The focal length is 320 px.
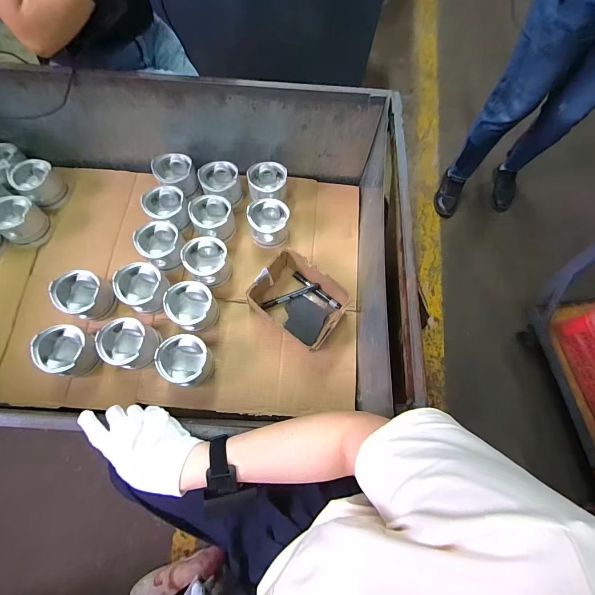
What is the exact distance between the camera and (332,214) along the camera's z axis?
0.922 meters

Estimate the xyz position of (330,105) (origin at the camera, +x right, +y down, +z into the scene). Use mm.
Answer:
(75, -440, 735)

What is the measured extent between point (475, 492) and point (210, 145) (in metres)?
0.917

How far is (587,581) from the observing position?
13.1 cm

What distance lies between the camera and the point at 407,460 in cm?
25.8

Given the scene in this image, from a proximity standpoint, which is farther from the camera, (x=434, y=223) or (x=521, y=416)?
(x=434, y=223)

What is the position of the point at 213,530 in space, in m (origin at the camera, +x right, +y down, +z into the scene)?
(-0.139, 0.384, 0.529)

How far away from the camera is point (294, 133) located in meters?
0.818

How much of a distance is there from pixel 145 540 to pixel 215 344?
68.0 centimetres

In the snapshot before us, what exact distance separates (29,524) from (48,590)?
19.3cm

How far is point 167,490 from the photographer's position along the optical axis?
402 millimetres

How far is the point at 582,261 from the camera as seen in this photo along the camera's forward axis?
92.5 centimetres

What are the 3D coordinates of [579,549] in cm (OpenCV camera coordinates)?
(12.2, 10.9, 13.8)

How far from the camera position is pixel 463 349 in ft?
4.310

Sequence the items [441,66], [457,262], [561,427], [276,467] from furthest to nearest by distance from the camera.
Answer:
[441,66], [457,262], [561,427], [276,467]

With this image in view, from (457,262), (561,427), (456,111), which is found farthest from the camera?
(456,111)

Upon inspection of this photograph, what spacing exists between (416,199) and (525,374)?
0.838 m

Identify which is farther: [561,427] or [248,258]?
[561,427]

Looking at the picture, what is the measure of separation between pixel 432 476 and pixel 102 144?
3.549 ft

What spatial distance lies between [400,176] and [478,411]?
1.018m

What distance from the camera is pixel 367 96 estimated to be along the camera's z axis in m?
0.714

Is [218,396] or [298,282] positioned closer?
[218,396]

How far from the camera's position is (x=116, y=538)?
94.8cm
